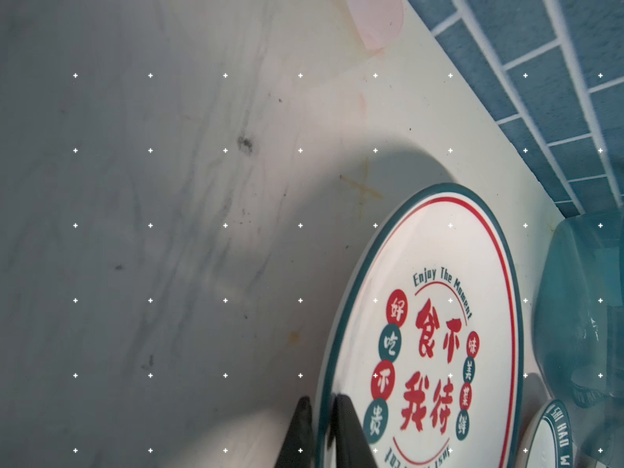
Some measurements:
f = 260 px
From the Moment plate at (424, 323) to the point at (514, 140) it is 259 mm.
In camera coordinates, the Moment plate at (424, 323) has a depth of 147 mm.
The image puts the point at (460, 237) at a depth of 168 mm.
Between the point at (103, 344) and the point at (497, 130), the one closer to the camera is the point at (103, 344).
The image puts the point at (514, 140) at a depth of 290 mm.
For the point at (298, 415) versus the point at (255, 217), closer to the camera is the point at (298, 415).
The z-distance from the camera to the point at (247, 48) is 105 mm.
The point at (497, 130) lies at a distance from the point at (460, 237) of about 129 mm.
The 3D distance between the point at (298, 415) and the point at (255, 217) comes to 65 mm.
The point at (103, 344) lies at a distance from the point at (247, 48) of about 104 mm.
